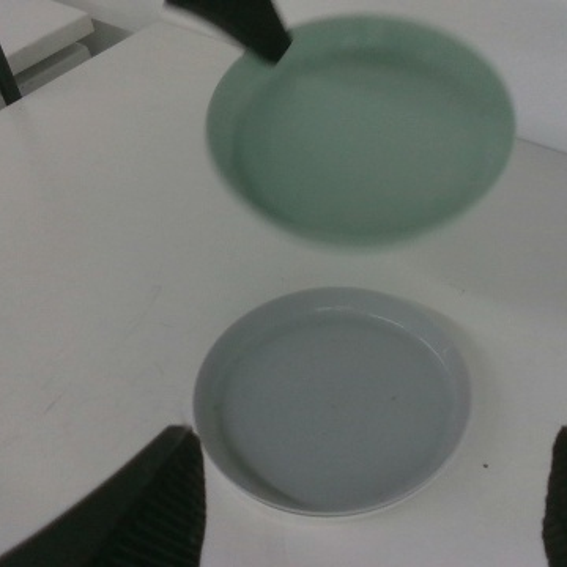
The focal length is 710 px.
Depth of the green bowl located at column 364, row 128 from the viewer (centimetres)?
42.8 centimetres
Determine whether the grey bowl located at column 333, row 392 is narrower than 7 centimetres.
Nope
